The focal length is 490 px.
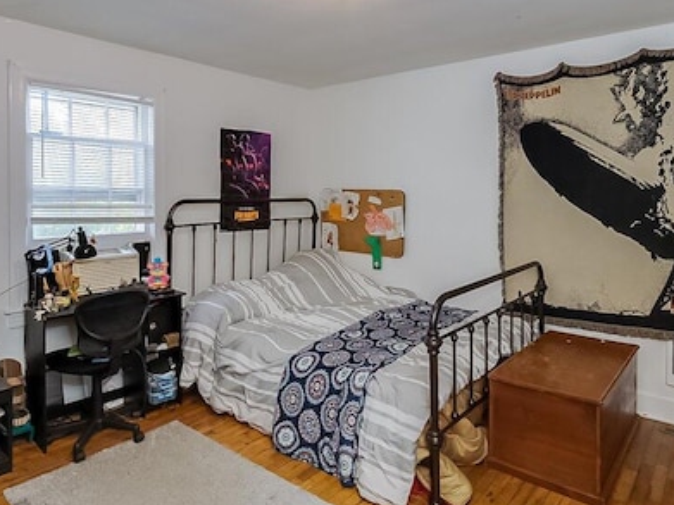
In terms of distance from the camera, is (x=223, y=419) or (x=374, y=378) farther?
(x=223, y=419)

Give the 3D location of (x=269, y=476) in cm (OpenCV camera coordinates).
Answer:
(-33, 110, 252)

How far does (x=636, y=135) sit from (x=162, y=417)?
11.1 ft

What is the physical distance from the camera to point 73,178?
3081 mm

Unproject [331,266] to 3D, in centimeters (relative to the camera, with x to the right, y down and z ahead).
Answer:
(-5, 10, 417)

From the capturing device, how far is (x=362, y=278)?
13.7ft

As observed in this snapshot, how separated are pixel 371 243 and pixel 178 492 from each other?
2424 mm

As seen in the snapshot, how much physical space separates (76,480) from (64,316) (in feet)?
2.79

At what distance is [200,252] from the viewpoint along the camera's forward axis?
3829 millimetres

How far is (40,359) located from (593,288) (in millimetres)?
3299

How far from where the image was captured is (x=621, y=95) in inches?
115

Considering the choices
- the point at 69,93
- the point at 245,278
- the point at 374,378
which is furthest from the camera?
the point at 245,278

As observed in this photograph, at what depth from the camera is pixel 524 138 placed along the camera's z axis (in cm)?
330

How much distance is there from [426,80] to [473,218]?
3.78 ft

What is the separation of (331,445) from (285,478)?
0.28m

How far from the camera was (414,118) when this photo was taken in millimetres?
3883

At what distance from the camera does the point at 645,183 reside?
9.54ft

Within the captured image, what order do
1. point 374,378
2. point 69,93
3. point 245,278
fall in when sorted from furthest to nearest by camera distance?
point 245,278 → point 69,93 → point 374,378

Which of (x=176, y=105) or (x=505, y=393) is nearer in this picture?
(x=505, y=393)

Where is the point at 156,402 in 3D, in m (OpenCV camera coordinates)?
(-1.17, 0.95, 3.23)

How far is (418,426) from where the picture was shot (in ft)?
7.45

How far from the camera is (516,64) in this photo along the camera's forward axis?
10.9ft

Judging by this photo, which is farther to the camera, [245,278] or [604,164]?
[245,278]
